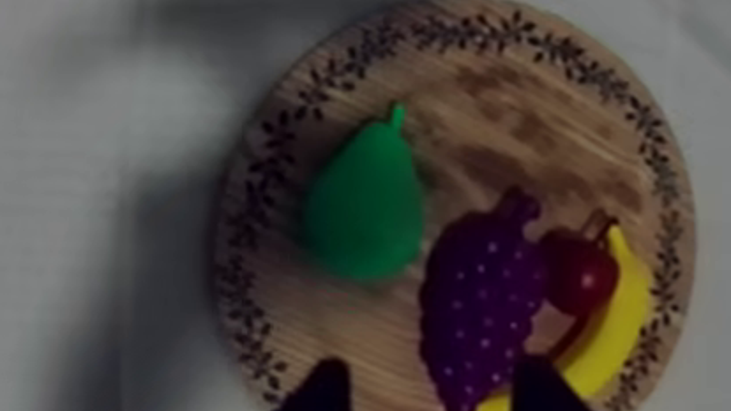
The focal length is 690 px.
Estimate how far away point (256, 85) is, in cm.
35.6
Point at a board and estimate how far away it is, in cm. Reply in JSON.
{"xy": [519, 96], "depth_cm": 40.5}
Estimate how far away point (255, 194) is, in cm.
35.3
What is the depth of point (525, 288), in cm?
36.1
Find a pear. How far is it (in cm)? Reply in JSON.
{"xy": [366, 210], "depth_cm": 33.6}
